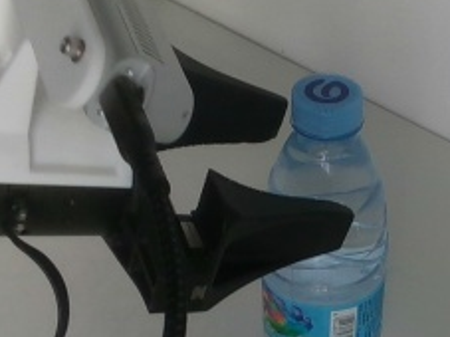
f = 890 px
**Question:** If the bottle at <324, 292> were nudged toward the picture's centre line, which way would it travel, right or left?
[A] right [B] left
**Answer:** B

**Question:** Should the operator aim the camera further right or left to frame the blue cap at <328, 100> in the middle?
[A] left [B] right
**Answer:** B

